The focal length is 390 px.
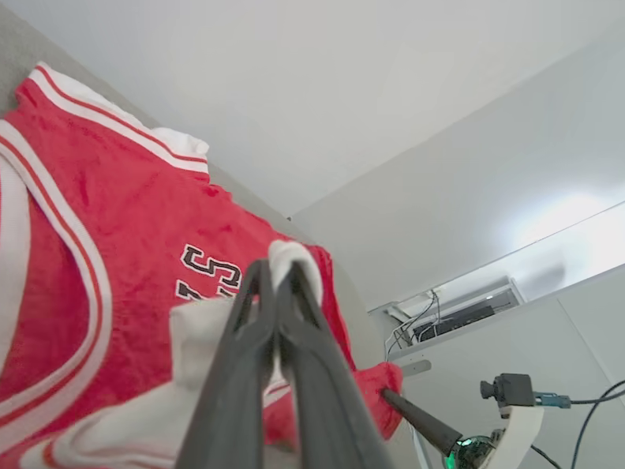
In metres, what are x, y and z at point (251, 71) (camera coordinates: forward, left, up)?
(0.558, 0.090, 0.242)

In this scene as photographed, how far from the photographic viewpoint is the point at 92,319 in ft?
0.664

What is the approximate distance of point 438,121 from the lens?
0.742m

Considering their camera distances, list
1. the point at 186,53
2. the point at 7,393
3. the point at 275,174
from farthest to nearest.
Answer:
the point at 275,174 > the point at 186,53 > the point at 7,393

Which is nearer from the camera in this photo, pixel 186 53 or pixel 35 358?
pixel 35 358

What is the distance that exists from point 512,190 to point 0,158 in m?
1.041

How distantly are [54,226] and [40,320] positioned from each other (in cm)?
5.4

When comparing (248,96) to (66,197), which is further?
(248,96)

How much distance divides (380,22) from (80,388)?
560mm

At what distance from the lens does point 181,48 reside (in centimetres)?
50.0

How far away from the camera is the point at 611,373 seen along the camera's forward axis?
1.194 m

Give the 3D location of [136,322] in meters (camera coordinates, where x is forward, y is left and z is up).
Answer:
(0.226, 0.104, -0.052)

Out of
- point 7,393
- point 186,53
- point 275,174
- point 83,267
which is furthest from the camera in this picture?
point 275,174

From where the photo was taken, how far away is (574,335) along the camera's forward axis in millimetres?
1272

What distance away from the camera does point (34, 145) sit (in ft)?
0.705

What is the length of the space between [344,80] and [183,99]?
0.253m

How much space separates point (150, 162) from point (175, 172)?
0.086ft

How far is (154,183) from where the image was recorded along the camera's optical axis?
298 millimetres

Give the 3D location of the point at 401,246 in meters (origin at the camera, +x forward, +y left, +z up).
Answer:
(1.122, -0.245, -0.032)

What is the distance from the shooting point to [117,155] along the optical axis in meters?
0.276

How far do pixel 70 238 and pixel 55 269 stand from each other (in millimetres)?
23

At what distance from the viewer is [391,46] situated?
57.9 centimetres

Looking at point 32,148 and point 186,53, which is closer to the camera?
point 32,148
